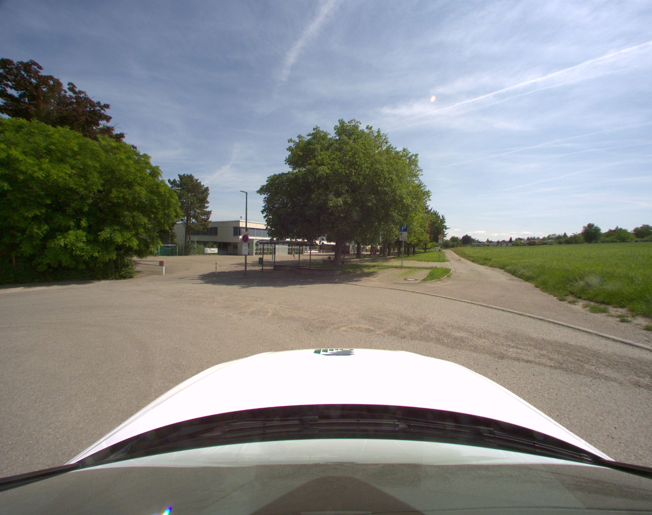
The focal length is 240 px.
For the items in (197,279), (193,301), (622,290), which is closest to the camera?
(622,290)

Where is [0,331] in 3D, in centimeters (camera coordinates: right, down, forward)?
(-756, 170, 558)

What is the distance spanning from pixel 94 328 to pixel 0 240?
1437 cm

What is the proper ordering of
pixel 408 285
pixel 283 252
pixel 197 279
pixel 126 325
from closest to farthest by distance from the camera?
1. pixel 126 325
2. pixel 408 285
3. pixel 197 279
4. pixel 283 252

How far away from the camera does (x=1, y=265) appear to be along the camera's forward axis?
13256mm

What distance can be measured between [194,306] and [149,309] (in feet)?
4.18

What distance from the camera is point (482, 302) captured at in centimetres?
736

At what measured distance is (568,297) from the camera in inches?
304

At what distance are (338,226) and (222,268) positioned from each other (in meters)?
13.9

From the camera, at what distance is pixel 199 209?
159ft

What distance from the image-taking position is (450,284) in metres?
12.2

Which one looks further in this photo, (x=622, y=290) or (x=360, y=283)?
(x=360, y=283)

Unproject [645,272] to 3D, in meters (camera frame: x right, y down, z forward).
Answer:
(9.61, 0.50, 7.45)

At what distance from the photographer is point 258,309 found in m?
7.31

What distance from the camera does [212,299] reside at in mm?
9076

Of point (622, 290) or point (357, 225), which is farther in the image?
point (357, 225)

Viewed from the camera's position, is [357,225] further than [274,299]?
Yes

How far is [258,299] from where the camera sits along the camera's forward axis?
8904mm

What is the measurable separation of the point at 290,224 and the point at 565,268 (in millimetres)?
14858

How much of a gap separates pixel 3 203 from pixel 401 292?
64.9ft

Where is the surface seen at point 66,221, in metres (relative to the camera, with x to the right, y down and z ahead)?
(-14.78, -1.94, 13.67)

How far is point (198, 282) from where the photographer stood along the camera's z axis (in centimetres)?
1513

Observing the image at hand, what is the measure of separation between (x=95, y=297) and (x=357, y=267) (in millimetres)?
14695
